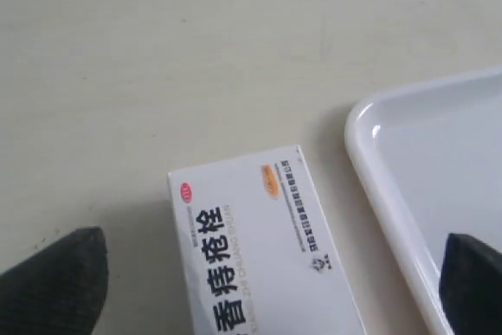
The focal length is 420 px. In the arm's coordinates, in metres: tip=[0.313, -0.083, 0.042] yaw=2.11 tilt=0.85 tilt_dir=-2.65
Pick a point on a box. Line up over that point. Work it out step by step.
Box: at (260, 272)
Where the gripper would land: (275, 279)
Offset right in the image ~ -0.005 m
Offset up in the image ~ 0.003 m
Image right, in the arm's axes = (cos(yaw), sin(yaw)) = (cos(2.11), sin(2.11)) = (-0.513, 0.858)
Image up, in the arm's axes = (-sin(yaw), cos(yaw)) = (-0.858, -0.513)
Move = offset right * image right + offset up * image up = -0.005 * (-0.513, 0.858) + 0.003 * (-0.858, -0.513) = (0.000, -0.006) m
Goal = tip + move = (0.313, -0.083) + (0.000, -0.006) = (0.313, -0.089) m
Length of the move = sqrt(0.000**2 + (-0.006)**2) = 0.006 m
Lined up before the move (within 0.02 m)? 0.006 < 0.02, so yes
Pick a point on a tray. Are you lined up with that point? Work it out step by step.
Tray: at (380, 158)
Where the gripper would land: (275, 279)
Offset right in the image ~ 0.059 m
Offset up in the image ~ 0.073 m
Image right, in the arm's axes = (cos(yaw), sin(yaw)) = (cos(2.11), sin(2.11)) = (-0.513, 0.858)
Image up, in the arm's axes = (-sin(yaw), cos(yaw)) = (-0.858, -0.513)
Move = offset right * image right + offset up * image up = 0.059 * (-0.513, 0.858) + 0.073 * (-0.858, -0.513) = (-0.093, 0.013) m
Goal = tip + move = (0.313, -0.083) + (-0.093, 0.013) = (0.220, -0.070) m
Length of the move = sqrt((-0.093)**2 + 0.013**2) = 0.094 m
Lined up (within 0.02 m)? 0.094 >= 0.02, so no
